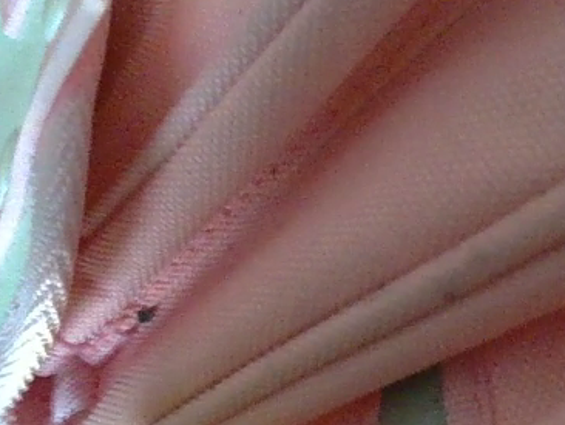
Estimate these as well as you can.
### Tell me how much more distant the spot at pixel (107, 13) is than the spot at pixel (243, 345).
2.5 cm

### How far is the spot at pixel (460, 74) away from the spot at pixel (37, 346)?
8.2 cm

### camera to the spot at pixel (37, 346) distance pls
10.7 cm

